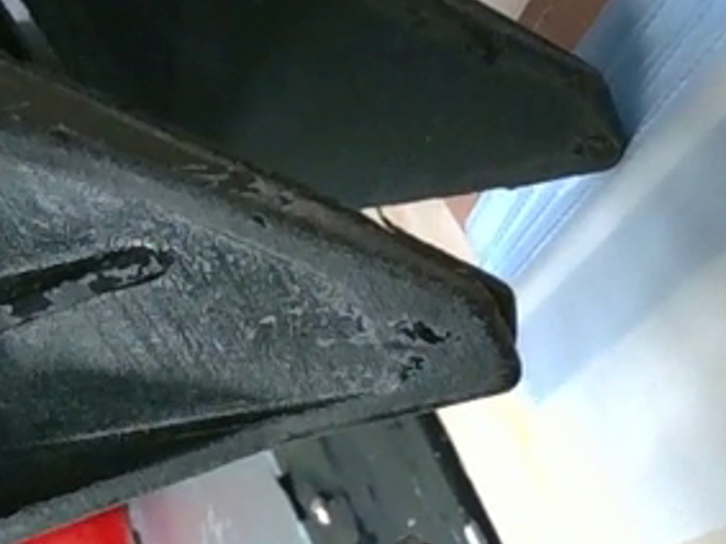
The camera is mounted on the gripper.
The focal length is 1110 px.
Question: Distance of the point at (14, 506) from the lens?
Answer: 136 mm

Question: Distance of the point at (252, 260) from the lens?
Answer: 115 mm

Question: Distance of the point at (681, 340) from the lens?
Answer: 143 mm

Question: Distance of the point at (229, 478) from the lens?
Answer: 467 mm

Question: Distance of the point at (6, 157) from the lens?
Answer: 115 mm

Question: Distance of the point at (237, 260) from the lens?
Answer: 115 mm

